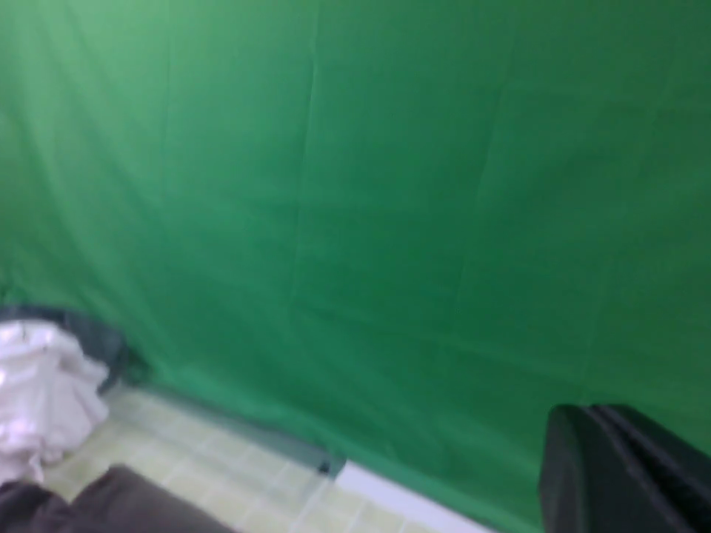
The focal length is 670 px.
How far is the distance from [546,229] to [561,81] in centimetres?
13.0

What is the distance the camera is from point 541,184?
0.609m

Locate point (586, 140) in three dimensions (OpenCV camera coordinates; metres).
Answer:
(0.198, -0.108, 0.581)

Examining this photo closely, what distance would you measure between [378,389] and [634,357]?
0.894ft

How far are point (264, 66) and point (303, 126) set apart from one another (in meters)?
0.076

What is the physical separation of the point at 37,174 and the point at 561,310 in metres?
0.705

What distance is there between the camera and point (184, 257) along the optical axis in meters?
0.827

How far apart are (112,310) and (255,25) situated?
423 millimetres

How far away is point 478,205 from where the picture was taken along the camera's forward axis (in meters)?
0.642

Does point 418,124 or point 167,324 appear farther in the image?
point 167,324

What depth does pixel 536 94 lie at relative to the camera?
59.2cm

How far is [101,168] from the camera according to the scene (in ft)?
2.803

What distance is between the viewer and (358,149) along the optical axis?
0.686m

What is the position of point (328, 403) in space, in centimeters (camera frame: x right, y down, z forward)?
(-3.2, 16.2, 78.8)

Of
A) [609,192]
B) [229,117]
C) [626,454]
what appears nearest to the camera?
[626,454]

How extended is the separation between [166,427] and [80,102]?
1.378 ft

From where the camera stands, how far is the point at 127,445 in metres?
0.731

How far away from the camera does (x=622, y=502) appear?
8.6cm

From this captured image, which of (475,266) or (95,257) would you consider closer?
(475,266)

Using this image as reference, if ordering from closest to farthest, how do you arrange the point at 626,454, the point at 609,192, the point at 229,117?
1. the point at 626,454
2. the point at 609,192
3. the point at 229,117

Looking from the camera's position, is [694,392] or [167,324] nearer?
[694,392]

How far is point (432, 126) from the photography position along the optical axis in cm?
64.4

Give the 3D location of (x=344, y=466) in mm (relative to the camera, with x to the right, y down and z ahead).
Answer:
(-12, 227, 759)
